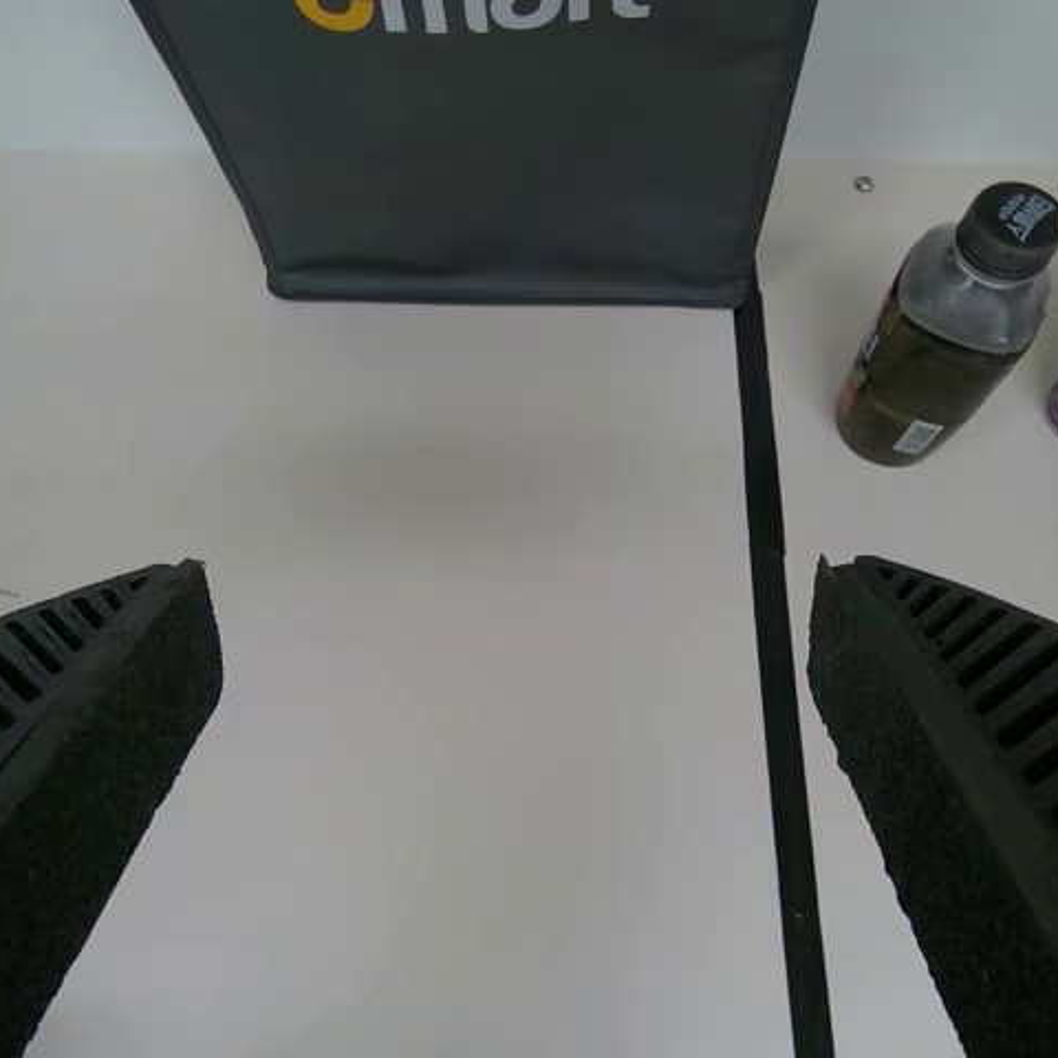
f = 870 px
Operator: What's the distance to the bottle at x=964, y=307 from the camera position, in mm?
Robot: 382 mm
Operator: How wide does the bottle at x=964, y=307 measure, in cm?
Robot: 6.5 cm
